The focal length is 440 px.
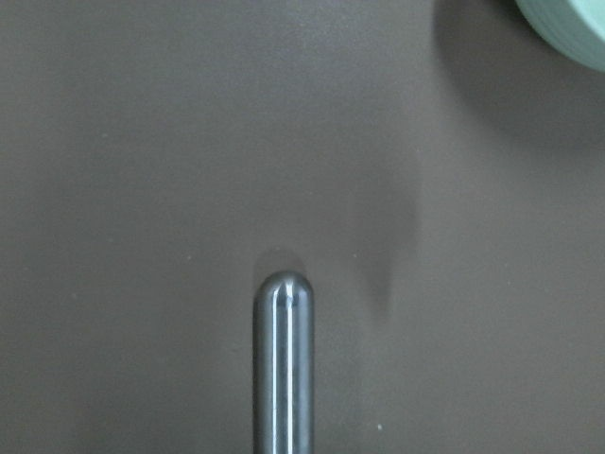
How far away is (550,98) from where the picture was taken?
211mm

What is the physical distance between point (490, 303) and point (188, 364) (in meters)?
0.15

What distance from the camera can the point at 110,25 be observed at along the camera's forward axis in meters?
0.18

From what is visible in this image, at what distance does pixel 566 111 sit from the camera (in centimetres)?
21.2

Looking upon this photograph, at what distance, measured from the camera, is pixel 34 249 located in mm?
189

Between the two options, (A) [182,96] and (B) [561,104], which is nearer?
(A) [182,96]

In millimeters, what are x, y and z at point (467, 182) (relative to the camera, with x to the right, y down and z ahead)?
(78, -21, 209)

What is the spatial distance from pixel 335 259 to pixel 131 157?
4.00 inches

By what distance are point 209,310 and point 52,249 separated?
73mm

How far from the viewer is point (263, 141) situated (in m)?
0.20

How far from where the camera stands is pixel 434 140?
206mm

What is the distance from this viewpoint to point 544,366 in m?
0.22

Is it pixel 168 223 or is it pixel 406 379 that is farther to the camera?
pixel 406 379

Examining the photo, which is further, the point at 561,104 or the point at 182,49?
the point at 561,104

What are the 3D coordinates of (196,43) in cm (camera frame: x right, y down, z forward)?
(-4.7, -7.9, 18.9)

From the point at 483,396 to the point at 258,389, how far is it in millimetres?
115

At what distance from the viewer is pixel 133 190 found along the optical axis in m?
0.19

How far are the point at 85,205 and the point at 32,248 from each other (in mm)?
29

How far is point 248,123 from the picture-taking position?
195 mm

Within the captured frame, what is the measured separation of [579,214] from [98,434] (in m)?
0.25

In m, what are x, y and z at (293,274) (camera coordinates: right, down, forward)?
(-0.005, 0.022, 0.195)
